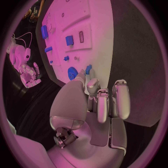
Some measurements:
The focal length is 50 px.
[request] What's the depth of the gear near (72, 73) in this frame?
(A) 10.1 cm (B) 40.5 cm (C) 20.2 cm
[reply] (C) 20.2 cm
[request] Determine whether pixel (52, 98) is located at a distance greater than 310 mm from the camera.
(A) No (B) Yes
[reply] (B) Yes
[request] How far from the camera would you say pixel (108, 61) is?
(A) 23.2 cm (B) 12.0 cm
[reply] (B) 12.0 cm
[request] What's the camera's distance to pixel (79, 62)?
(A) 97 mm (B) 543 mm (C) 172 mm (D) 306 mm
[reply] (C) 172 mm
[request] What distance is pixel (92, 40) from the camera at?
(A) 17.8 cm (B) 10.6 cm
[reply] (B) 10.6 cm
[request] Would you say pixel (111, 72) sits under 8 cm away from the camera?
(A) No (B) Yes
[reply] (A) No
